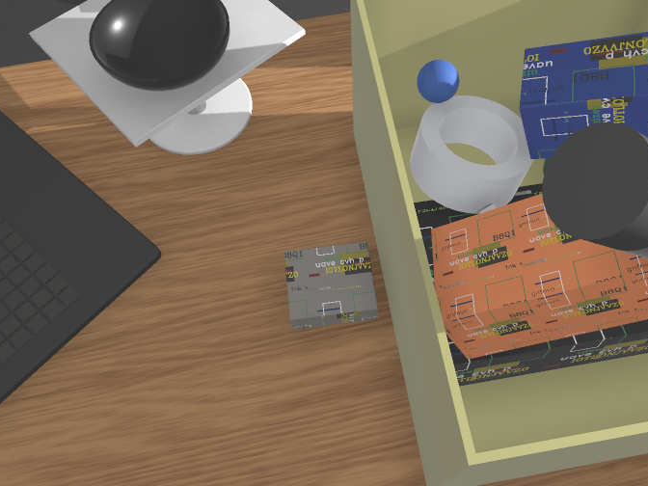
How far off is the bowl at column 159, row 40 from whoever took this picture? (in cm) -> 59.9 cm from the camera.
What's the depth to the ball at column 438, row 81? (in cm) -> The depth is 53.1 cm.
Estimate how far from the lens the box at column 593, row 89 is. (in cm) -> Close to 45.1 cm.
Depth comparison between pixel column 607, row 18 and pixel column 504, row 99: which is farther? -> I'd go with pixel column 504, row 99.
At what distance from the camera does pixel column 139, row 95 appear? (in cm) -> Maybe 57.3 cm.
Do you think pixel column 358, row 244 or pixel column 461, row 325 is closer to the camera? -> Pixel column 461, row 325 sits closer.
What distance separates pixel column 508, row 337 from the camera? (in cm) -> Maybe 44.1 cm.
